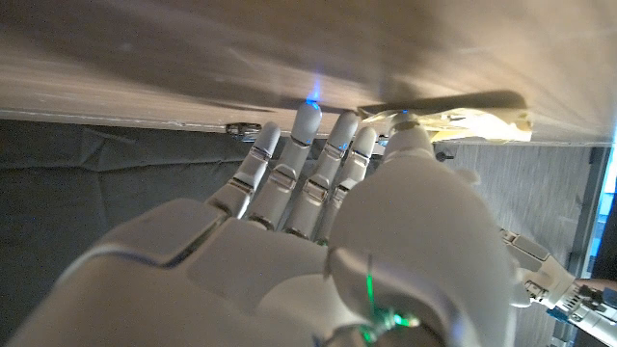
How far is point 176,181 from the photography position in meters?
0.608

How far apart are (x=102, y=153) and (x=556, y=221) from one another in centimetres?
229.5

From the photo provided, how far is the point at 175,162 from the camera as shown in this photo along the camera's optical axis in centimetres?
60.2

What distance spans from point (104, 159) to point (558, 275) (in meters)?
0.961

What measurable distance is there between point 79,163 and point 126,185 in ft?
0.328

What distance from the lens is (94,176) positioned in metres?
0.526

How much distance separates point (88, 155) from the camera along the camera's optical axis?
51.0cm

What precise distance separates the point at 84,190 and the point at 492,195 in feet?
7.347

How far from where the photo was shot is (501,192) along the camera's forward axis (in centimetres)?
160.6

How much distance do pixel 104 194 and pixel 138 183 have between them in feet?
0.236

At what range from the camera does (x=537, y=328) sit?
1.391 metres

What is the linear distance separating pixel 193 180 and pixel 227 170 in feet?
0.325

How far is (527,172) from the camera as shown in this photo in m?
1.502

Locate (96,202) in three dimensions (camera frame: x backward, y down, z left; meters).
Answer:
(-0.531, 0.050, 0.534)

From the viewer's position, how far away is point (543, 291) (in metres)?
0.359

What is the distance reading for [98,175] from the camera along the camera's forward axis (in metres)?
0.529

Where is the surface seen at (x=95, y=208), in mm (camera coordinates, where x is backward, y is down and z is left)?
(-532, 63, 537)

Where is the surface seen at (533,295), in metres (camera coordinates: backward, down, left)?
(-0.368, 0.181, -0.380)
